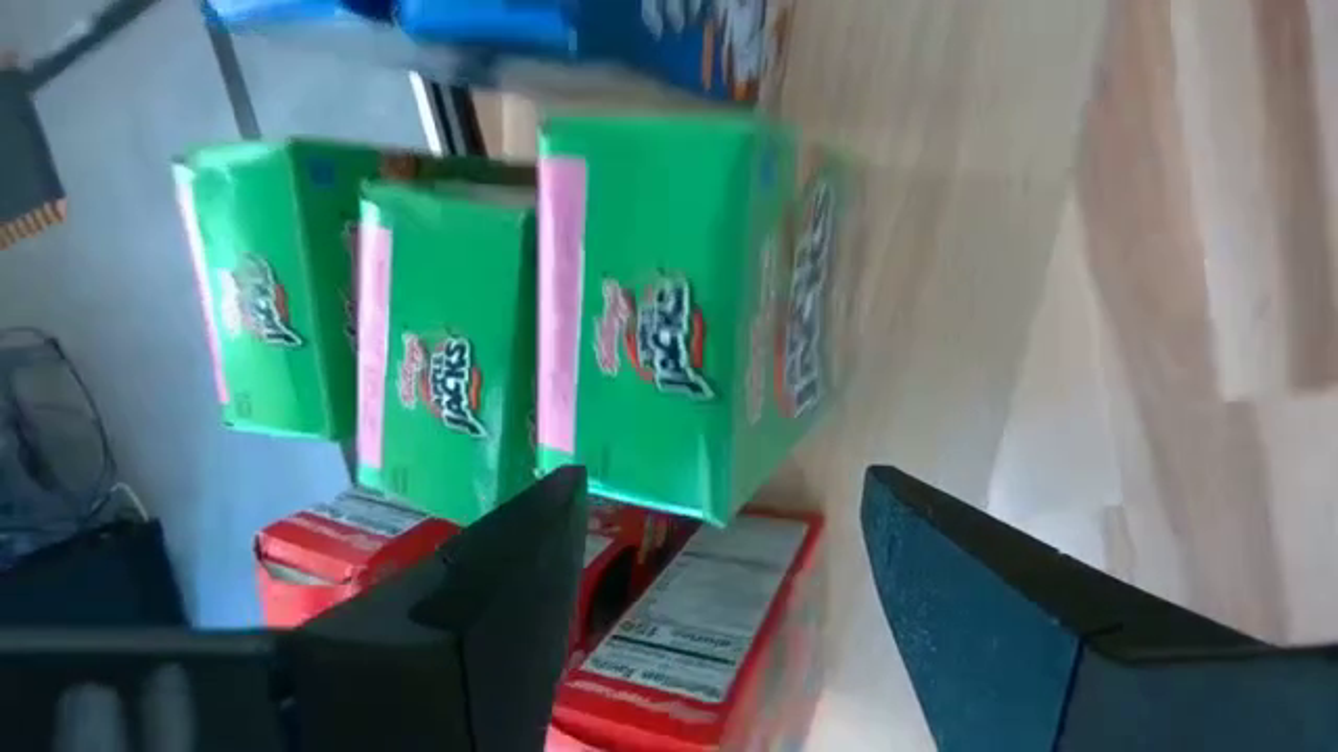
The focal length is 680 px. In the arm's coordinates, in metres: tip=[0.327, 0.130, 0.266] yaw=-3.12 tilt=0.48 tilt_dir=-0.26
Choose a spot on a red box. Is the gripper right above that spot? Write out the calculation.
Red box: pixel (341, 544)
Spot straight below the gripper: (883, 363)
Offset right in the picture ≈ -0.116 m
Offset up in the picture ≈ -0.039 m
Picture right, in the arm's axes = (cos(yaw), sin(yaw)) = (cos(-3.12), sin(-3.12)) = (-1.000, -0.022)
Picture up, in the arm's axes = (-sin(yaw), cos(yaw)) = (0.022, -1.000)
Move = offset right × picture right + offset up × picture up = -0.116 × (-1.000, -0.022) + (-0.039) × (0.022, -1.000) = (0.115, 0.042) m
New position = tip + move = (0.327, 0.130) + (0.115, 0.042) = (0.442, 0.172) m
Distance to move = √(0.115² + 0.042²) = 0.122 m
Lined up (within 0.02 m)? 0.122 ≥ 0.02, so no
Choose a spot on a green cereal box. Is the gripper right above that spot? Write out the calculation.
Green cereal box: pixel (448, 230)
Spot straight below the gripper: (883, 363)
Offset right in the picture ≈ -0.061 m
Offset up in the picture ≈ 0.042 m
Picture right, in the arm's axes = (cos(yaw), sin(yaw)) = (cos(-3.12), sin(-3.12)) = (-1.000, -0.022)
Picture up, in the arm's axes = (-sin(yaw), cos(yaw)) = (0.022, -1.000)
Move = offset right × picture right + offset up × picture up = -0.061 × (-1.000, -0.022) + 0.042 × (0.022, -1.000) = (0.062, -0.041) m
New position = tip + move = (0.327, 0.130) + (0.062, -0.041) = (0.389, 0.089) m
Distance to move = √(0.062² + (-0.041)²) = 0.074 m
Lined up (within 0.02 m)? 0.074 ≥ 0.02, so no
